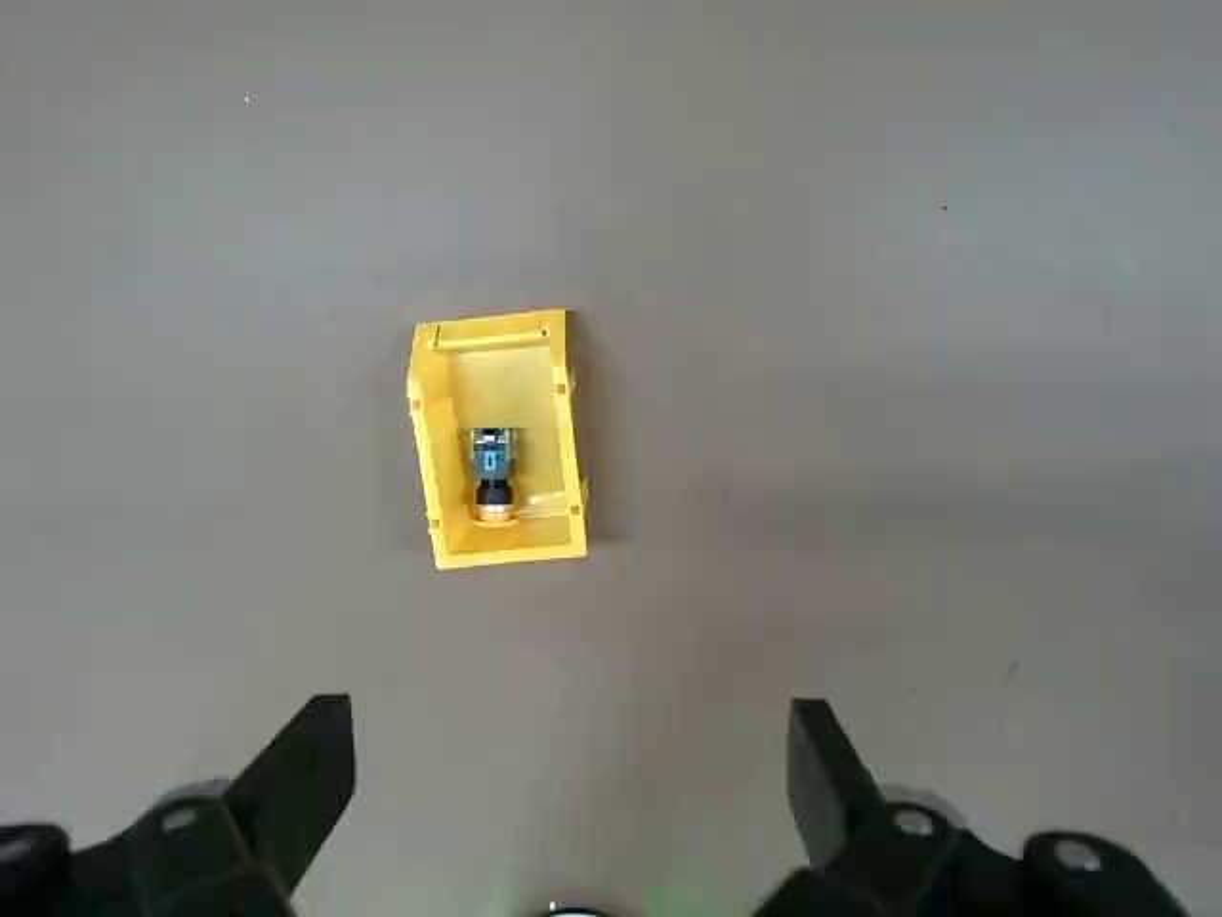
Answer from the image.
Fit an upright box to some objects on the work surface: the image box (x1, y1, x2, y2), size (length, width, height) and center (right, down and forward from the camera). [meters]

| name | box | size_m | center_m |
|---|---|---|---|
| yellow plastic bin | [407, 309, 588, 569] | [0.176, 0.112, 0.087] | [-0.079, -0.017, 0.561] |

